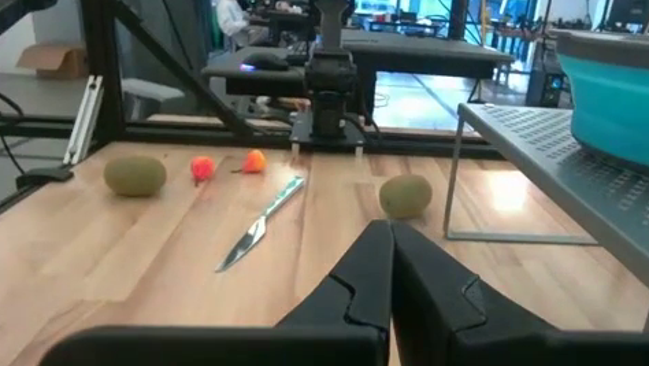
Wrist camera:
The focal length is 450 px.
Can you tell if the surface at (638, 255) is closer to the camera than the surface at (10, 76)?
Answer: yes
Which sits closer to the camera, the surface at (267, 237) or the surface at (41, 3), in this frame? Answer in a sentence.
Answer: Between the surface at (267, 237) and the surface at (41, 3), the lens is nearest to the surface at (267, 237).
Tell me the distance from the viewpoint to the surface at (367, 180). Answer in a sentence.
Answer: The surface at (367, 180) sits 654 millimetres from the camera.
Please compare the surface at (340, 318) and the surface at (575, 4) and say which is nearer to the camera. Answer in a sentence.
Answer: Comparing the surface at (340, 318) with the surface at (575, 4), the nearer to the camera is the surface at (340, 318).
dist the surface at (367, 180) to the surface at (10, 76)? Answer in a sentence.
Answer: The surface at (10, 76) lies at a distance from the surface at (367, 180) of about 4635 millimetres.
